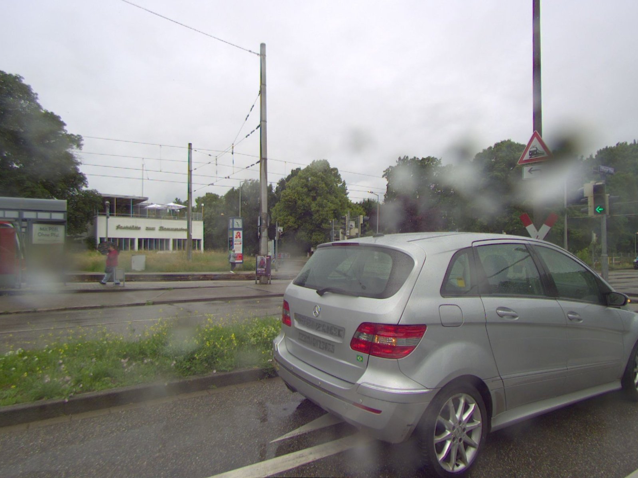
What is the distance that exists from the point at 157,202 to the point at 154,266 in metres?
30.7

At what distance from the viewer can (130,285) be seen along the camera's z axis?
47.6ft

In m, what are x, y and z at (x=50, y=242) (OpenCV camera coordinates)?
(-9.70, 0.14, 13.79)

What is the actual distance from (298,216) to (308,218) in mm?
1610

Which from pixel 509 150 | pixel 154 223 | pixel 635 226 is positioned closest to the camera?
pixel 509 150

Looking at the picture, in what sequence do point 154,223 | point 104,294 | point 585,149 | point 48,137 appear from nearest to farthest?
point 585,149, point 104,294, point 48,137, point 154,223

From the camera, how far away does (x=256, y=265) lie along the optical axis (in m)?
17.7

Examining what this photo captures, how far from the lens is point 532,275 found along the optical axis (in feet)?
10.5

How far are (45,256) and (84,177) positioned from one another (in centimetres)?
3594

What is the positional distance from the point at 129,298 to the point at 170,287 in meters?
2.93

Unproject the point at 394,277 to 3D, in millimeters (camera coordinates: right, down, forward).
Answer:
(508, 252, 2688)

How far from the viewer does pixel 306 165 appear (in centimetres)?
6694

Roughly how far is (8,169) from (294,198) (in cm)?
3856

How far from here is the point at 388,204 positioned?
57788mm

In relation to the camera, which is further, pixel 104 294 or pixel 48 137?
pixel 48 137

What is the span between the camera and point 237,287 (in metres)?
15.2

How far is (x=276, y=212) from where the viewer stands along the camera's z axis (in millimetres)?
66113

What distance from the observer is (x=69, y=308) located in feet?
35.0

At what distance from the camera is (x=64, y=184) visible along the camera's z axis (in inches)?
1580

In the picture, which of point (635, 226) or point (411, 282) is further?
point (635, 226)

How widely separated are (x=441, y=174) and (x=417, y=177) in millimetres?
4610

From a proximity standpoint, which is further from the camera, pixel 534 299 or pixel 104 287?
pixel 104 287

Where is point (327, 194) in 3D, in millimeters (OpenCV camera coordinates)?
(1444, -7225, 66011)
